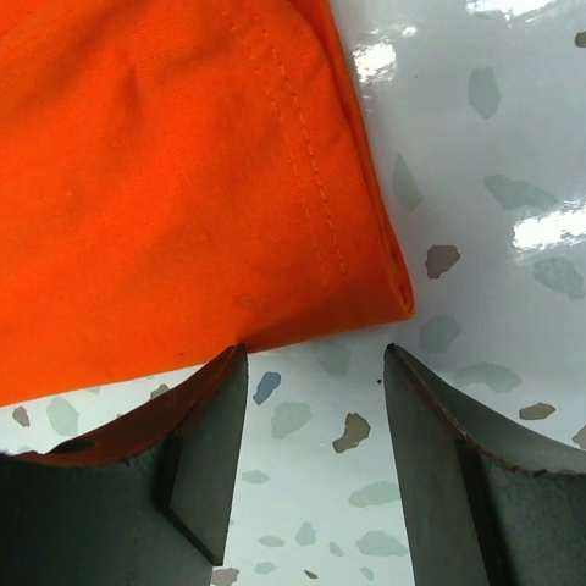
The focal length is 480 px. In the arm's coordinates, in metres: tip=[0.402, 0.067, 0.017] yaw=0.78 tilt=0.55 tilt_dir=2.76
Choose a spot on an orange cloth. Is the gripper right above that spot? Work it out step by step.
Orange cloth: pixel (148, 183)
Spot straight below the gripper: (321, 348)
Offset right in the picture ≈ -0.048 m
Offset up in the picture ≈ 0.053 m
Picture right, in the arm's axes = (cos(yaw), sin(yaw)) = (cos(0.78), sin(0.78)) = (0.711, 0.703)
Picture up, in the arm's axes = (-sin(yaw), cos(yaw)) = (-0.703, 0.711)
Move = offset right × picture right + offset up × picture up = -0.048 × (0.711, 0.703) + 0.053 × (-0.703, 0.711) = (-0.071, 0.004) m
Goal = tip + move = (0.402, 0.067) + (-0.071, 0.004) = (0.331, 0.071) m
Length of the move = √((-0.071)² + 0.004²) = 0.071 m
Lined up (within 0.02 m)? 0.071 ≥ 0.02, so no
